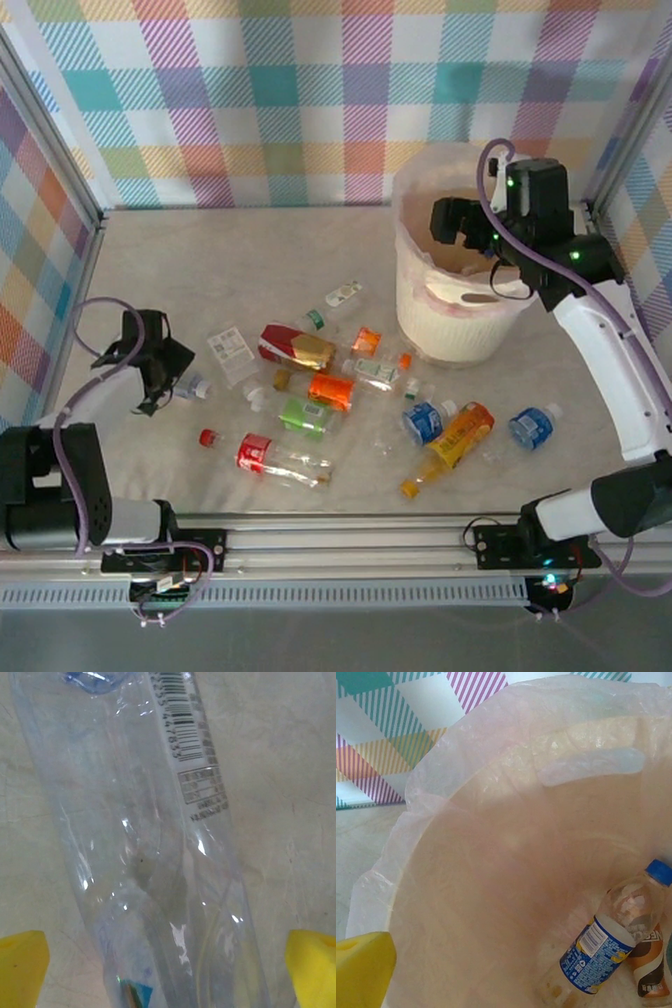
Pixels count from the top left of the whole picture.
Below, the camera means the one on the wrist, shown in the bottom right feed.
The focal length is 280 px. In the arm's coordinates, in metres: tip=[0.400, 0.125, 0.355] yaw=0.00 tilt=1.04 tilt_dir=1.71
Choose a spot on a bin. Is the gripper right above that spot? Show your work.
Bin: at (481, 882)
Where the gripper would land: (584, 993)
Error right in the picture ≈ -0.072 m
Error up in the picture ≈ 0.081 m
Picture right, in the arm's axes = (cos(yaw), sin(yaw)) = (cos(0.00), sin(0.00)) = (1.000, 0.000)
Picture up, in the arm's axes = (-sin(yaw), cos(yaw)) = (0.000, 1.000)
Move = error right × picture right + error up × picture up = -0.072 × (1.000, 0.000) + 0.081 × (0.000, 1.000) = (-0.072, 0.081) m
Target = tip + move = (0.400, 0.125) + (-0.072, 0.081) = (0.328, 0.206) m
Distance to move = √((-0.072)² + 0.081²) = 0.108 m
Lined up (within 0.02 m)? 0.108 ≥ 0.02, so no
